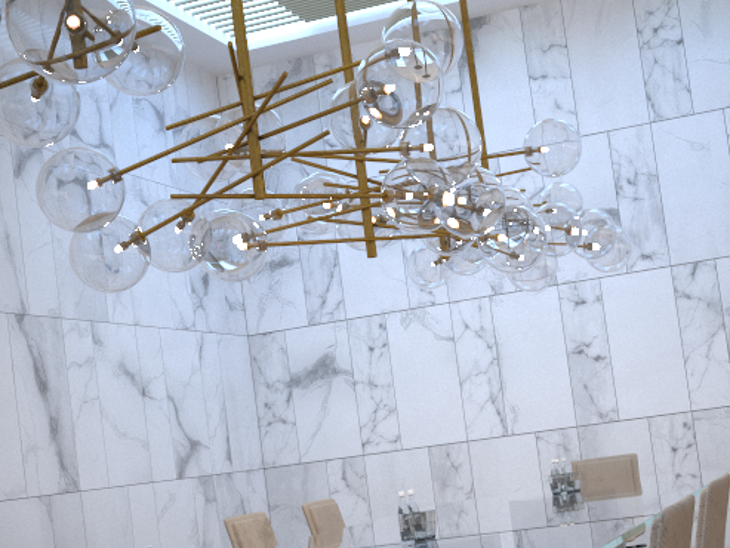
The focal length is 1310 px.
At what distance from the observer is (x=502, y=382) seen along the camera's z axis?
11.5m

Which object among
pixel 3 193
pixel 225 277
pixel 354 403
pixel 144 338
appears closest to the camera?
pixel 225 277

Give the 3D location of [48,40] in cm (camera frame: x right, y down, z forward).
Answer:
(-68, -50, 295)

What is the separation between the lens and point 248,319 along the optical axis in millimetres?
12445

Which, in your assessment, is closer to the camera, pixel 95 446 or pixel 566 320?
pixel 95 446

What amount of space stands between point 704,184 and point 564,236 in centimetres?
482

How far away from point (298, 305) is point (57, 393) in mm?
3289

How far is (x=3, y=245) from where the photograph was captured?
9.18 metres

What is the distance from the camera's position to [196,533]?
10.9 m

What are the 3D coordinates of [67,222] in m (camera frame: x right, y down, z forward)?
(-0.97, -0.16, 4.40)

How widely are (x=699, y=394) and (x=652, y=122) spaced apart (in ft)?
7.79

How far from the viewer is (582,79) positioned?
37.7ft

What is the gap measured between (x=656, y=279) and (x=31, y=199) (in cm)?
510

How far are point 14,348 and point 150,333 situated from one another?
1.82 metres

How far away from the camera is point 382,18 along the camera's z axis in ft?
38.3

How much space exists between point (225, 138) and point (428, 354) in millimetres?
6780

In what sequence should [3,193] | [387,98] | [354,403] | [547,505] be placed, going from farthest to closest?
[354,403] → [3,193] → [547,505] → [387,98]

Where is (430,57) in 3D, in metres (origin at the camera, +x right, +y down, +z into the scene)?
(0.21, -0.68, 4.21)

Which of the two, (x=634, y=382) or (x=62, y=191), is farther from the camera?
(x=634, y=382)

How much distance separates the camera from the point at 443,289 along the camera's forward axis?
11.8m

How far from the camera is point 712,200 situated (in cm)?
1098

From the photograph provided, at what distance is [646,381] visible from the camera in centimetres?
1105

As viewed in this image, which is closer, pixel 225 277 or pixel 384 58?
pixel 384 58
